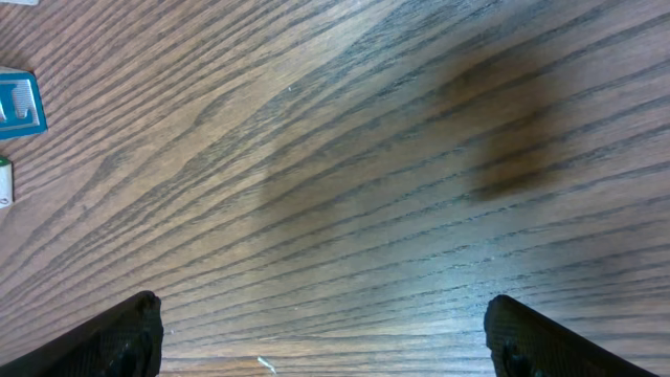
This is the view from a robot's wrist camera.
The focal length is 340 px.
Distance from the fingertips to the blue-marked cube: 7 in.
